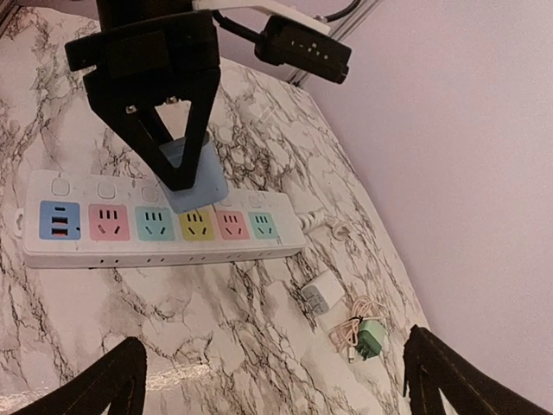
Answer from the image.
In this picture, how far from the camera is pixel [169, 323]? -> 23.6 cm
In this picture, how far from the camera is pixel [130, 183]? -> 25.3 cm
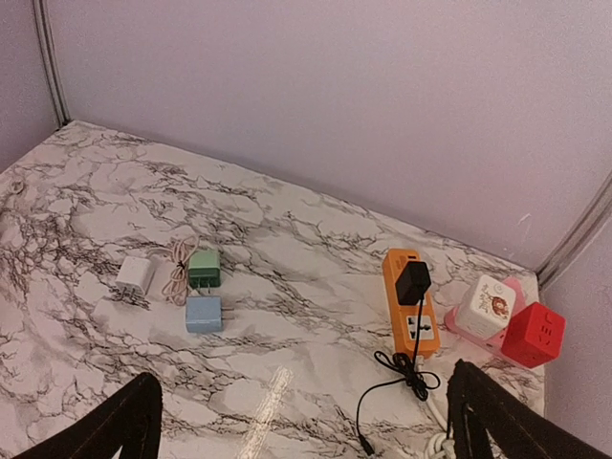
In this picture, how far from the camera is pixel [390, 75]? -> 41.9 cm
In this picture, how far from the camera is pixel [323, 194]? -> 57.7 cm
